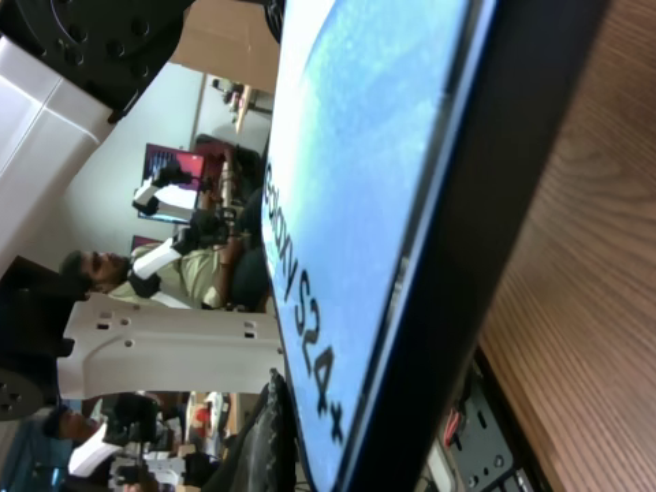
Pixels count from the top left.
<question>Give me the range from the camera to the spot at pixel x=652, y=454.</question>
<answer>Approximately 28.3 centimeters</answer>
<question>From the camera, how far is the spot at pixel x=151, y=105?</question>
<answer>Approximately 351.5 centimeters</answer>
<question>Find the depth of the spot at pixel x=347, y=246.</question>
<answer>Approximately 4.4 centimeters</answer>
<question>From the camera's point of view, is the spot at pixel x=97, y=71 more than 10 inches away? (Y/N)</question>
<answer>N</answer>
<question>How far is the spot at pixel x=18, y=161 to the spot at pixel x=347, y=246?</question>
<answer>Approximately 23.0 centimeters</answer>
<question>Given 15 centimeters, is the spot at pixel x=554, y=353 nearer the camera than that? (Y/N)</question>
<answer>N</answer>
